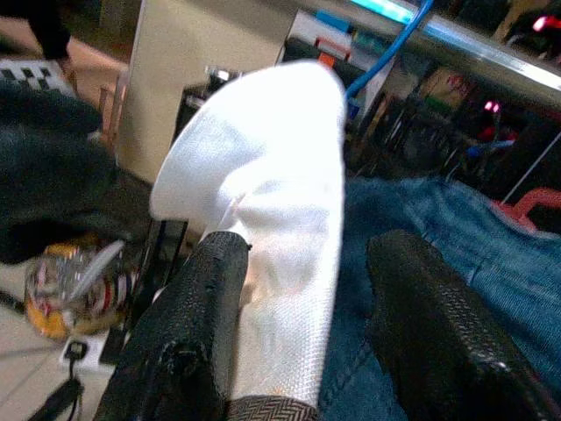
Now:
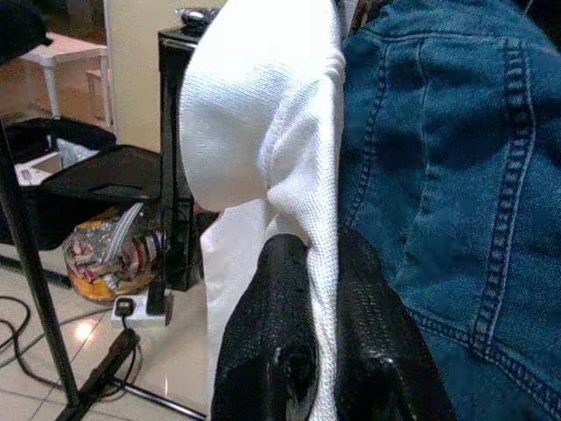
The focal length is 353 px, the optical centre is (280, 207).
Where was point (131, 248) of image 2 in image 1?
[100, 286]
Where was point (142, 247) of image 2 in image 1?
[112, 287]
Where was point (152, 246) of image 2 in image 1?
[123, 287]
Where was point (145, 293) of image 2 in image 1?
[102, 337]
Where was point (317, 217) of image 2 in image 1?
moved
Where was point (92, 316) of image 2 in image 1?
[38, 353]
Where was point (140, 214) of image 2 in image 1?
[120, 254]
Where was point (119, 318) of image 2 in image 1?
[67, 363]
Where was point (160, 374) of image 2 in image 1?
out of view
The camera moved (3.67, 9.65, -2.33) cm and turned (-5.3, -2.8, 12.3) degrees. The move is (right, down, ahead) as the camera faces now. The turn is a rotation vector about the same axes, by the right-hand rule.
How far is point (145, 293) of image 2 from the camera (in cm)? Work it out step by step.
Match in image 1: (102, 337)
Lens distortion: small
Without the rotation = (102, 337) rotated by (5.3, 2.8, -12.3) degrees = (155, 330)
Shift in y = 330 - 293 = 37 px
Pixels from centre = 330 - 207 = 123 px
Depth = (focal length · move down - pixels from centre · move ahead) / shift = (353 · 9.65 - 123 · (-2.33)) / 37 = (3406.45 - (-286.59)) / 37 = 3693.04 / 37 = 99.8 cm
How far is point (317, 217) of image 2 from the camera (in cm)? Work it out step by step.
Match in image 1: it moved, so can't triangulate
Estimated depth ≈ 7.7 cm
